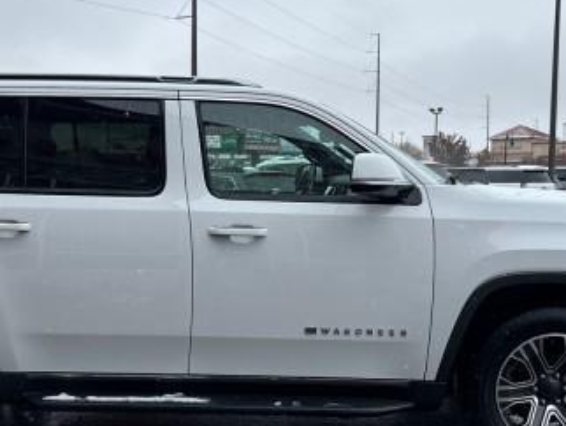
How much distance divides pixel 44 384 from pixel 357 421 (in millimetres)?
2185

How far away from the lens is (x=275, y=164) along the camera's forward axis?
4.46m

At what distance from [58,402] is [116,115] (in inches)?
61.0

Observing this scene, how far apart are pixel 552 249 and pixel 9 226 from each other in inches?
110

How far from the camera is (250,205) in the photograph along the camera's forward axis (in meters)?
4.33

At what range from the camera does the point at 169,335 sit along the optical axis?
4271mm

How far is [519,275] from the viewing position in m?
4.41

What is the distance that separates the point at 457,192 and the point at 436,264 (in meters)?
0.41

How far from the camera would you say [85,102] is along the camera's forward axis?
4.39 metres

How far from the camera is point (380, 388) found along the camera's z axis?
14.4 ft

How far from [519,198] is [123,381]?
7.50 ft

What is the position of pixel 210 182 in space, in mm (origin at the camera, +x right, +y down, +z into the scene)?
(-386, -163, 4366)

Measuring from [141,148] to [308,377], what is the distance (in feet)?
4.87

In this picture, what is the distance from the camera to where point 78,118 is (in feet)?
14.3

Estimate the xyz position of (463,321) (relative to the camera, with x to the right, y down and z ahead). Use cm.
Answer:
(91, 55, 438)

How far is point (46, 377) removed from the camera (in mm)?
4269

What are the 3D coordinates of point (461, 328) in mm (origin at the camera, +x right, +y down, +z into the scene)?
(906, 590, 4376)

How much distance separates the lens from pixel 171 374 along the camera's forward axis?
14.2 feet
